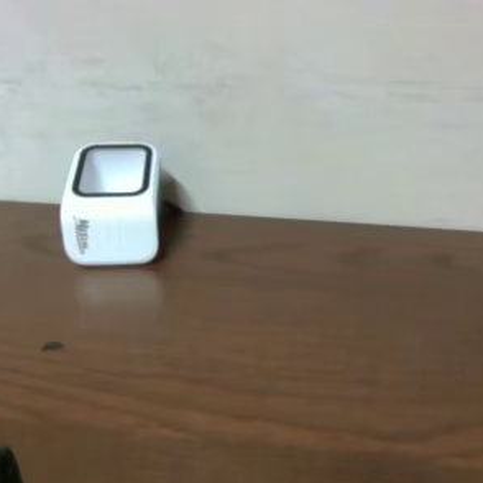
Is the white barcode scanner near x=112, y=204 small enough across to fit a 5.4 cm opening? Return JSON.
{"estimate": false}

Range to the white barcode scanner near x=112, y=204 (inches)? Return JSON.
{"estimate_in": 18.8}

